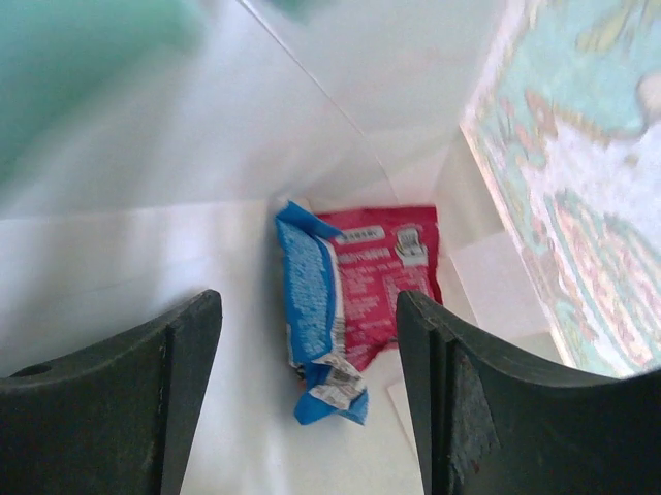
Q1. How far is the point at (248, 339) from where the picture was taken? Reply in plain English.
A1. Around 8.0 inches.

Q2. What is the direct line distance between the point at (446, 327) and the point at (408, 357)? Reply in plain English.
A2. About 1.3 inches.

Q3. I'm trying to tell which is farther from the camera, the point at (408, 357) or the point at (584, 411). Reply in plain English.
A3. My answer is the point at (408, 357).

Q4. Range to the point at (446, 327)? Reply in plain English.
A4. That's 4.1 inches.

